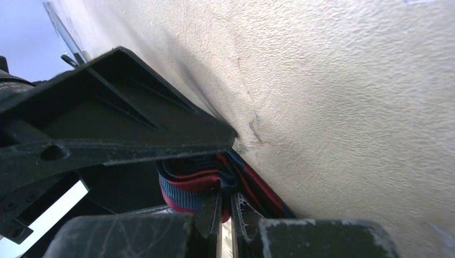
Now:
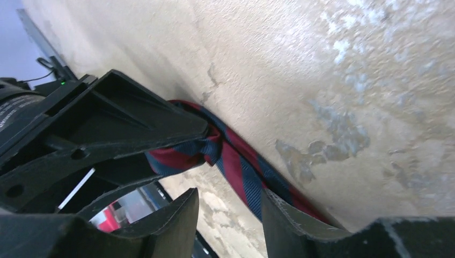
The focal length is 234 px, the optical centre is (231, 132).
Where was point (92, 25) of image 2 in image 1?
[109, 31]
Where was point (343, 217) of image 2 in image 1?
out of view
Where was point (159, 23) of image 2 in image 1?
[184, 47]
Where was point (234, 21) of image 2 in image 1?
[302, 73]
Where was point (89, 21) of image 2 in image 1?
[106, 26]
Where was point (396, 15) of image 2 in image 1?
out of view
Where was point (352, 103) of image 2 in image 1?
out of view
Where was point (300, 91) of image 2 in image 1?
[416, 207]
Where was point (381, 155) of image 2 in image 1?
out of view
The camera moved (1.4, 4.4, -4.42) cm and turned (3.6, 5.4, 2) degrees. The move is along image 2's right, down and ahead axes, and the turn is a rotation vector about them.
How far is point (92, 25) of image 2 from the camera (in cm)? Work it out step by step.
Match in image 1: (109, 31)
Lens distortion: small
Without the rotation = (109, 31) rotated by (-3.6, -5.4, -2) degrees = (80, 48)
Disparity in y = 48 - 25 = 23 px
Pixels from centre = 48 - 132 = -84 px
Depth = (focal length * move down - pixels from centre * move ahead) / disparity = (234 * 4.4 - (-84) * (-4.42)) / 23 = (1029.6 - 371.28) / 23 = 658.32 / 23 = 28.6 cm
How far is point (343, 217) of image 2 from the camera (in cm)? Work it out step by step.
Match in image 1: out of view, so can't triangulate
Depth by eye ≈ 12.9 cm
